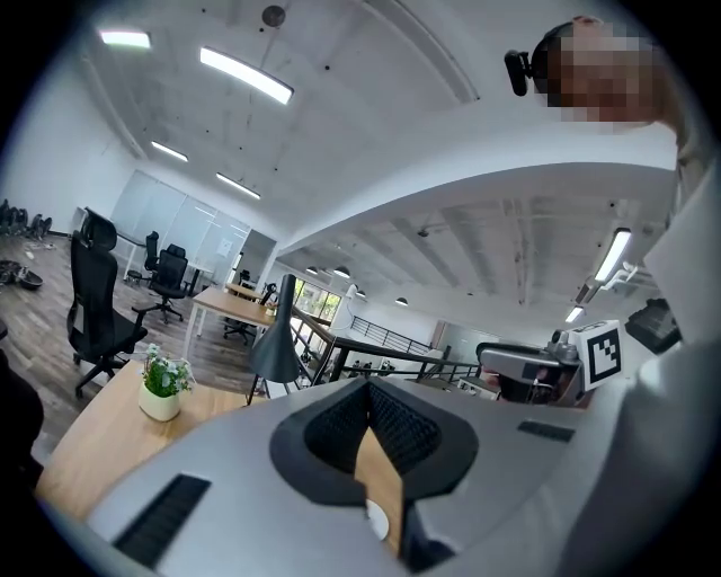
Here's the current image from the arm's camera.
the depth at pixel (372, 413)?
around 0.09 meters
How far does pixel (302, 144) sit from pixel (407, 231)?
around 2.76 meters
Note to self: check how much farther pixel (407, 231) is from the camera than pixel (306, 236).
around 0.74 meters
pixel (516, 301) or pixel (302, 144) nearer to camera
pixel (302, 144)
